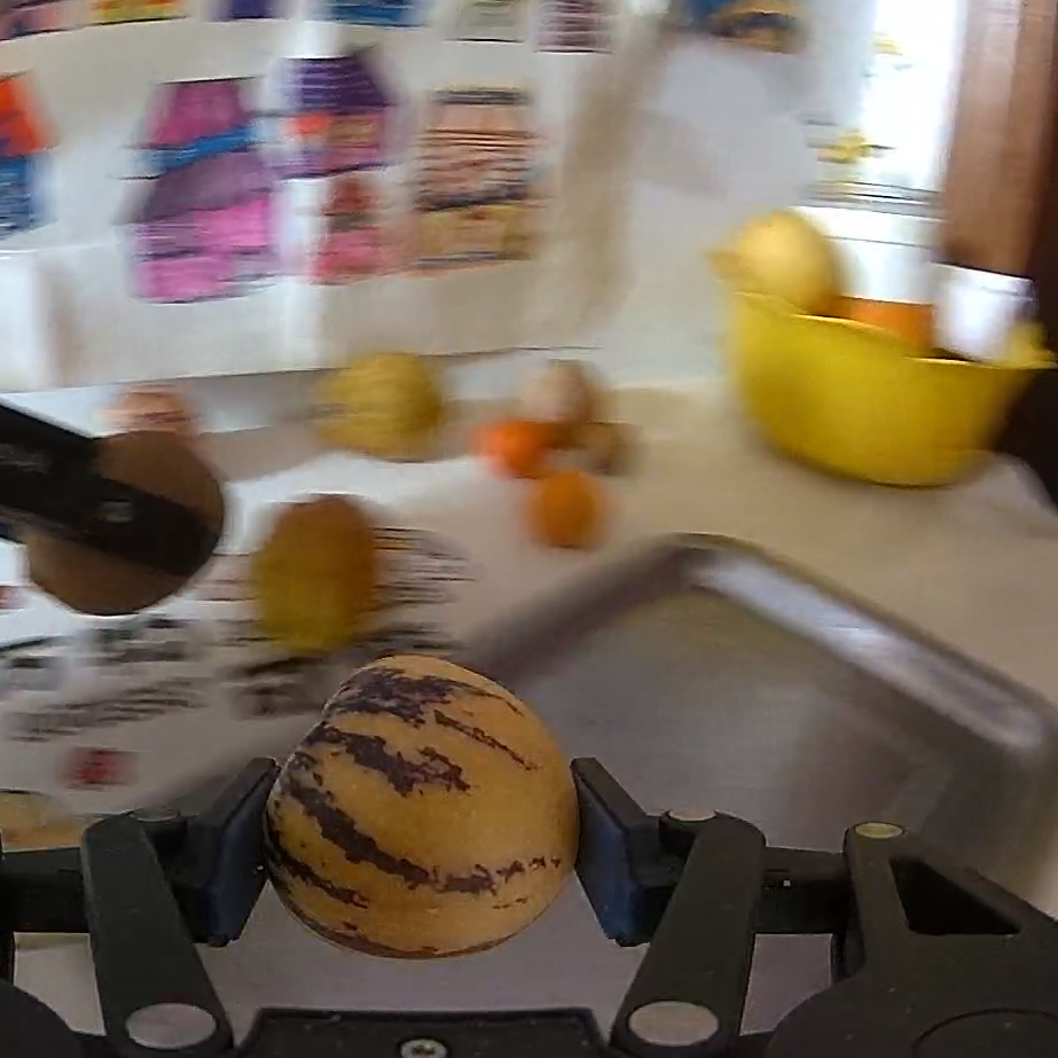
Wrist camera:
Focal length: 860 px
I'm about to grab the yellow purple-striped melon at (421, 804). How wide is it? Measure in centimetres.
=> Just about 4 cm.
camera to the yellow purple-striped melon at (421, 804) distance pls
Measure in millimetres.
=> The depth is 109 mm.
